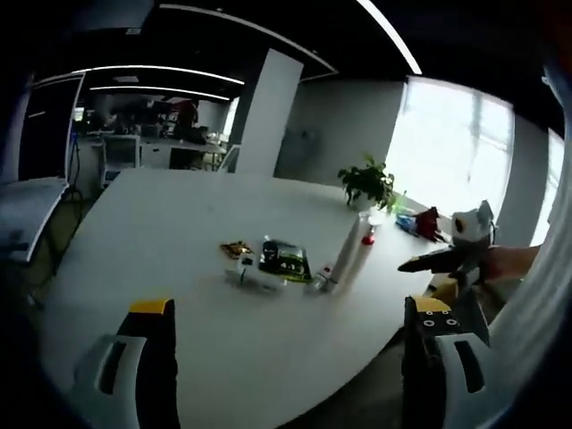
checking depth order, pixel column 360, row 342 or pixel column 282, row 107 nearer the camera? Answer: pixel column 360, row 342
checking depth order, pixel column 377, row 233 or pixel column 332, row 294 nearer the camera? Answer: pixel column 332, row 294
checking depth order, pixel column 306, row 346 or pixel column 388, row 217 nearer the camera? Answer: pixel column 306, row 346
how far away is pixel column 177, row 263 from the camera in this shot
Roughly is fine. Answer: 13 in
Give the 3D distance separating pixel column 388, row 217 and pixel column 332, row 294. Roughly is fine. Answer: 42 in
